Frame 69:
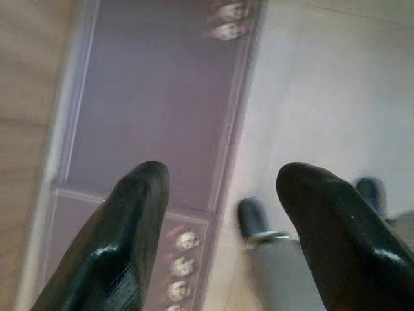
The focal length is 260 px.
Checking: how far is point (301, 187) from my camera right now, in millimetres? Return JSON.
{"value_mm": 83}

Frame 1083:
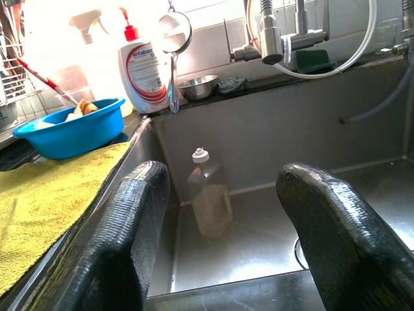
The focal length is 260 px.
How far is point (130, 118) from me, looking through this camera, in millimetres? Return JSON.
{"value_mm": 518}

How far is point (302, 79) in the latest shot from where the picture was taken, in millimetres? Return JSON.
{"value_mm": 498}

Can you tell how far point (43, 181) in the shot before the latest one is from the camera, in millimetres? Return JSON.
{"value_mm": 677}

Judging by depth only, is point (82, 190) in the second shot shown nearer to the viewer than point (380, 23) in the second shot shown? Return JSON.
{"value": true}

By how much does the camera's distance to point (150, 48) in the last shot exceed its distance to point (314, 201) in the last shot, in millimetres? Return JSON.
{"value_mm": 407}

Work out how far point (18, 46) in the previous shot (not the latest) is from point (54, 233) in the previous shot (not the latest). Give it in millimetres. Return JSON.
{"value_mm": 459}

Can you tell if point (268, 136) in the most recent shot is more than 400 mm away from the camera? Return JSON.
{"value": true}

